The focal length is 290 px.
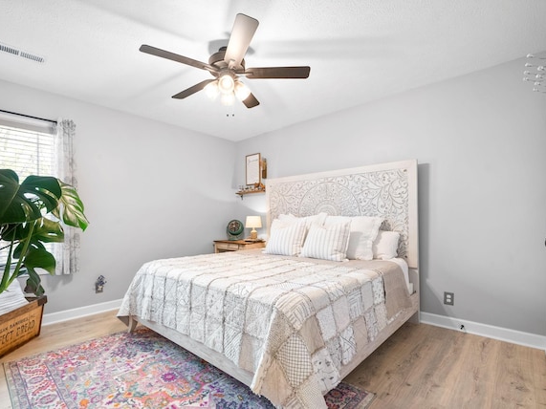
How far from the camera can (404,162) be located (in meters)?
3.12

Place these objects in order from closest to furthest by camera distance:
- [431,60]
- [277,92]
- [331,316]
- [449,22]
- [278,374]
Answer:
[278,374]
[331,316]
[449,22]
[431,60]
[277,92]

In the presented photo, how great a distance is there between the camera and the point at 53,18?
6.49 ft

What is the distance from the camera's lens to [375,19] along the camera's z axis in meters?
2.06

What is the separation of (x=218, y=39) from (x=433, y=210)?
2597 millimetres

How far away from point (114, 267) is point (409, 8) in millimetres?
3907

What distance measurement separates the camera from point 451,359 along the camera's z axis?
7.52 feet

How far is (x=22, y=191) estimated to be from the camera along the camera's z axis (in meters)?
1.00

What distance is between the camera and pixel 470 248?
282cm

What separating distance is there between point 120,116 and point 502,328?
15.4 ft

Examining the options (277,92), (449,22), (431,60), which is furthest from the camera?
(277,92)

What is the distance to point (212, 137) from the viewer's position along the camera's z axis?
4.77m

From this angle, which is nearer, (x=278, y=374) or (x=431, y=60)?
(x=278, y=374)

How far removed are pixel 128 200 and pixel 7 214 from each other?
2.92m

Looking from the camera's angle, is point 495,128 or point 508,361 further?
point 495,128

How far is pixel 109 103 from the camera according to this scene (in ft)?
11.2

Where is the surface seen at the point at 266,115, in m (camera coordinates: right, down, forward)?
(-0.09, -1.20, 3.89)

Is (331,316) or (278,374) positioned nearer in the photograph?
(278,374)

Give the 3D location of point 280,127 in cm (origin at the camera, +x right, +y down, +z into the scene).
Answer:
(11, -117, 444)

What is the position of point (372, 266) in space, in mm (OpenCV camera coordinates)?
(872, 543, 2585)

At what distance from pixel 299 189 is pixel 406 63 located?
6.36ft

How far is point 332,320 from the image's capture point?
1747 millimetres

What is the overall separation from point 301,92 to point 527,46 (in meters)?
1.93
